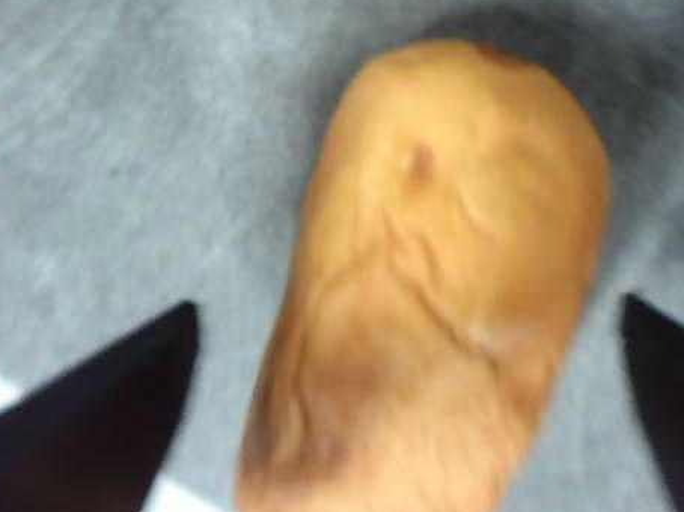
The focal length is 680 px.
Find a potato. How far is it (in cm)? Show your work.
Pixel: (454, 208)
Edges: (292, 264), (569, 336)
Apparent span = √((569 − 292)² + (336 − 264)²) = 286 px
Actual span ≈ 4.2 cm
Distance = focal length × actual span / apparent span = 680 × 4.2 / 286 = 10.0 cm
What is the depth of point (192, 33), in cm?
13.6
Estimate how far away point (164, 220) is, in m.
0.149
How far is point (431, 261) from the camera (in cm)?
9.4
